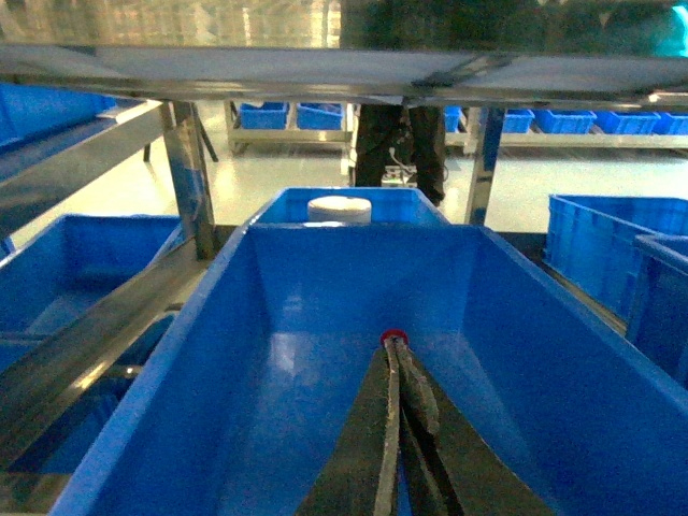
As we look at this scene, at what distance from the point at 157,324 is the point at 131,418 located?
0.615 m

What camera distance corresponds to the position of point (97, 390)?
590 mm

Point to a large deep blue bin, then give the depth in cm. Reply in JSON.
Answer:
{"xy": [258, 321], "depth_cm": 60.4}

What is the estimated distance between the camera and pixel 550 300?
419 millimetres

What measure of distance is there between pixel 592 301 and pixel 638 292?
0.770ft

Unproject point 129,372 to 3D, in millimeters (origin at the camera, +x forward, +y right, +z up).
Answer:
(639, -328, -153)

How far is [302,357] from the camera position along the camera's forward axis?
1.991ft

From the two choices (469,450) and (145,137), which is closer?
(469,450)

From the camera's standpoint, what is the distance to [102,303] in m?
0.660

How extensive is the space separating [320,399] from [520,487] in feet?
1.591

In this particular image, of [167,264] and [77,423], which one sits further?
[167,264]

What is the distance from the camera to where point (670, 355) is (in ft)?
1.849

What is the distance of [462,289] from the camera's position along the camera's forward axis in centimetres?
64.8

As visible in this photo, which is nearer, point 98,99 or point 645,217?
point 98,99

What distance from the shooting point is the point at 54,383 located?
0.550 metres

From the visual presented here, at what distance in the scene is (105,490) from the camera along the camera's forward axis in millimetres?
208

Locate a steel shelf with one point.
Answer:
(323,65)

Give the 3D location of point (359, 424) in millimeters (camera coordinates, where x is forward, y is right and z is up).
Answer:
(74, 1, -27)

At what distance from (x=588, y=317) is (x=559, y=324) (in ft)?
0.123
